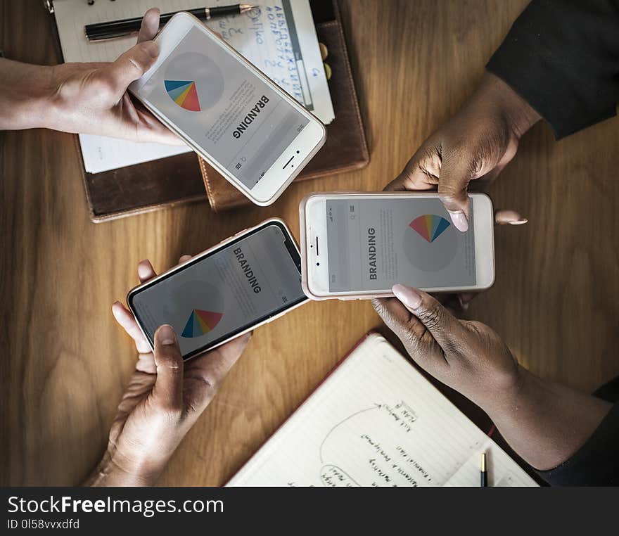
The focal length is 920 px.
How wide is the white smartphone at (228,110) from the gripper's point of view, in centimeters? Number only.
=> 7.5
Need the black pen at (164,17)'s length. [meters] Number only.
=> 0.130
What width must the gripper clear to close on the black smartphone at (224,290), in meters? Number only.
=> 0.067
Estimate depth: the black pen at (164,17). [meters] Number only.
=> 0.697
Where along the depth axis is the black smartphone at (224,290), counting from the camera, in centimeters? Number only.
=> 69.3
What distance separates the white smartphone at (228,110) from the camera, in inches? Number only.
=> 26.7
